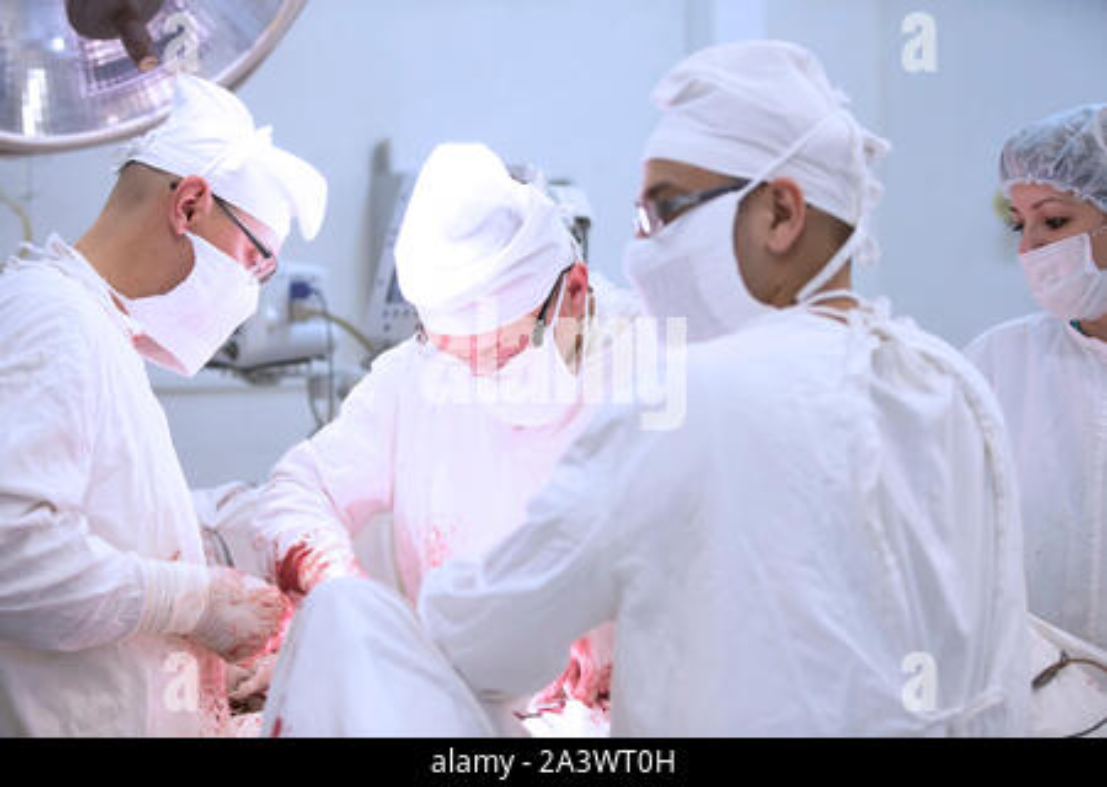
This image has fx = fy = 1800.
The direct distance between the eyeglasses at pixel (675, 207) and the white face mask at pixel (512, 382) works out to fifty-five centimetres.
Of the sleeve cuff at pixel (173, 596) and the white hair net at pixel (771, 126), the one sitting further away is the sleeve cuff.
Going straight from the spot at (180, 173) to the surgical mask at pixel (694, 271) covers seventy centimetres.
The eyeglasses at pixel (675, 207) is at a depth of one hundred seventy centimetres.
